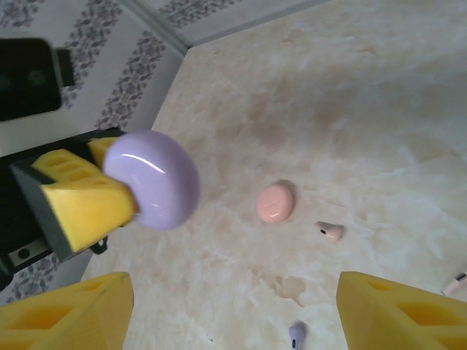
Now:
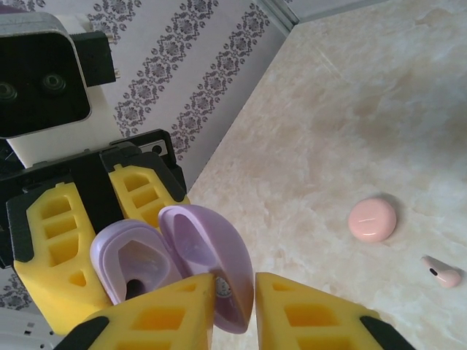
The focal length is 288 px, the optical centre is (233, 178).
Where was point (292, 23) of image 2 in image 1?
[186, 47]
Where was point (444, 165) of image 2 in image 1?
[319, 148]
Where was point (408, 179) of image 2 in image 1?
[296, 164]
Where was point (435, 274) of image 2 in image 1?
[325, 233]
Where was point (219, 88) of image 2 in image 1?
[124, 113]
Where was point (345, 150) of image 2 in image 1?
[246, 151]
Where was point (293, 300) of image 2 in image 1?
on the gripper
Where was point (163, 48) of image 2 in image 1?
hidden
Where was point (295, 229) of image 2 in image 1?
[215, 229]
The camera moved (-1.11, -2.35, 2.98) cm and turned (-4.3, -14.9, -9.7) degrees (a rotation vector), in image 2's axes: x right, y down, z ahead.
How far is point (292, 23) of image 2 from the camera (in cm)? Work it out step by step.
Match in image 1: (186, 47)
Lens distortion: small
Without the rotation = (186, 47) rotated by (4.3, 14.9, 9.7) degrees = (286, 20)
Parallax in x = 286 - 292 = -6 px, too small to triangulate
Estimated depth ≈ 74.1 cm
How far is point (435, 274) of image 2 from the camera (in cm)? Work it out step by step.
Match in image 1: (325, 233)
Lens distortion: small
Without the rotation = (325, 233) rotated by (4.3, 14.9, 9.7) degrees = (404, 239)
Parallax in y = 239 - 274 = -35 px
Pixels from centre = 239 - 178 = 61 px
Depth = (focal length × move down - pixels from centre × move ahead) / parallax = (288 × (-2.35) - 61 × 2.98) / (-35) = (-676.8 - 181.78) / (-35) = -858.58 / (-35) = 24.5 cm
